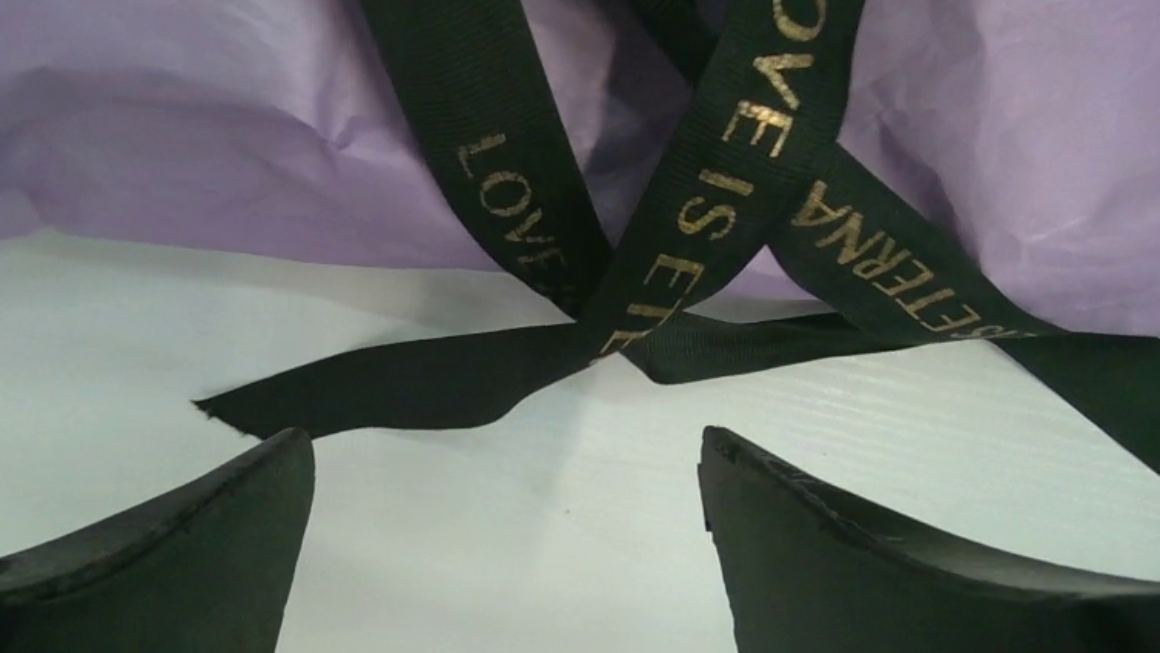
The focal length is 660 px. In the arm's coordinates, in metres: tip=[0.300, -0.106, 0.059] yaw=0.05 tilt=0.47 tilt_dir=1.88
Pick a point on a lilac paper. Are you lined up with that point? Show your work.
Lilac paper: pixel (175, 119)
Where the gripper would land: (526, 361)
Error right in the image: about -0.059 m
Error up in the image: about 0.069 m
Image right, in the arm's axes = (cos(yaw), sin(yaw)) = (cos(0.05), sin(0.05)) = (0.999, 0.050)
Image up, in the arm's axes = (-sin(yaw), cos(yaw)) = (-0.050, 0.999)
Move = error right * image right + error up * image up = -0.059 * (0.999, 0.050) + 0.069 * (-0.050, 0.999) = (-0.062, 0.066) m
Target = tip + move = (0.300, -0.106) + (-0.062, 0.066) = (0.238, -0.040) m
Distance to move = sqrt((-0.062)^2 + 0.066^2) = 0.091 m
Lined up (within 0.02 m)? 0.091 >= 0.02, so no
